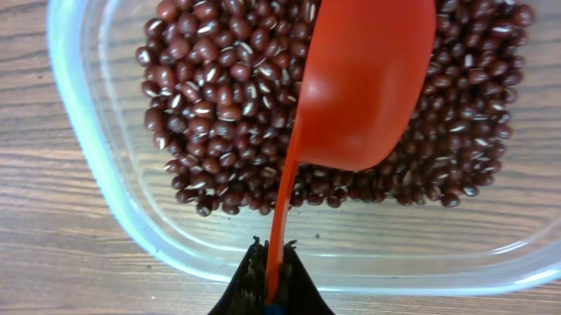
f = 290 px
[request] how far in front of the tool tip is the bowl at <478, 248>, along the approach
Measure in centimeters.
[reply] 6.9 cm
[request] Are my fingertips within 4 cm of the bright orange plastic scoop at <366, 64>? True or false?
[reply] False
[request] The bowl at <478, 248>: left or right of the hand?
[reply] Right
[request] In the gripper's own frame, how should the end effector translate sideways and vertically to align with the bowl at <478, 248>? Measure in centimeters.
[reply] Right by 12.8 cm; down by 5.8 cm
